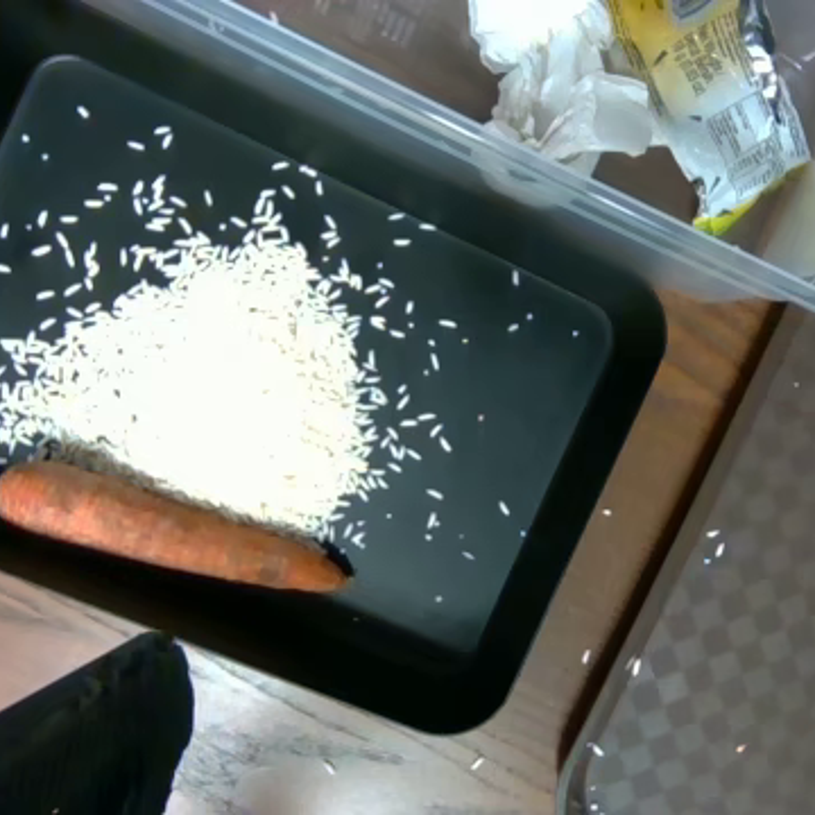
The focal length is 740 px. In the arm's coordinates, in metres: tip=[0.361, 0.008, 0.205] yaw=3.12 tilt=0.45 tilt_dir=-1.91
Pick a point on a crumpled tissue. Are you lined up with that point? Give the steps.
Crumpled tissue: pixel (548, 82)
Going straight down, the gripper lands at: (438, 475)
Offset right in the image: about 0.036 m
Offset up in the image: about 0.146 m
Image right, in the arm's axes = (cos(yaw), sin(yaw)) = (cos(3.12), sin(3.12)) = (-1.000, 0.022)
Image up, in the arm's axes = (-sin(yaw), cos(yaw)) = (-0.022, -1.000)
Move = offset right * image right + offset up * image up = 0.036 * (-1.000, 0.022) + 0.146 * (-0.022, -1.000) = (-0.039, -0.145) m
Goal = tip + move = (0.361, 0.008) + (-0.039, -0.145) = (0.322, -0.137) m
Distance to move = sqrt((-0.039)^2 + (-0.145)^2) = 0.150 m
Lined up (within 0.02 m)? 0.150 >= 0.02, so no
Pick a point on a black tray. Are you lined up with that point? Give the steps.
Black tray: pixel (560, 521)
Going straight down, the gripper lands at: (438, 475)
Offset right in the image: about 0.049 m
Offset up in the image: about -0.018 m
Image right, in the arm's axes = (cos(yaw), sin(yaw)) = (cos(3.12), sin(3.12)) = (-1.000, 0.022)
Image up, in the arm's axes = (-sin(yaw), cos(yaw)) = (-0.022, -1.000)
Move = offset right * image right + offset up * image up = 0.049 * (-1.000, 0.022) + (-0.018) * (-0.022, -1.000) = (-0.049, 0.019) m
Goal = tip + move = (0.361, 0.008) + (-0.049, 0.019) = (0.312, 0.027) m
Distance to move = sqrt((-0.049)^2 + 0.019^2) = 0.053 m
Lined up (within 0.02 m)? 0.053 >= 0.02, so no
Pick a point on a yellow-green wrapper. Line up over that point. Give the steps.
Yellow-green wrapper: pixel (718, 91)
Going straight down, the gripper lands at: (438, 475)
Offset right in the image: about 0.105 m
Offset up in the image: about 0.151 m
Image right, in the arm's axes = (cos(yaw), sin(yaw)) = (cos(3.12), sin(3.12)) = (-1.000, 0.022)
Image up, in the arm's axes = (-sin(yaw), cos(yaw)) = (-0.022, -1.000)
Move = offset right * image right + offset up * image up = 0.105 * (-1.000, 0.022) + 0.151 * (-0.022, -1.000) = (-0.108, -0.149) m
Goal = tip + move = (0.361, 0.008) + (-0.108, -0.149) = (0.253, -0.141) m
Distance to move = sqrt((-0.108)^2 + (-0.149)^2) = 0.184 m
Lined up before the move (within 0.02 m)? 0.184 >= 0.02, so no
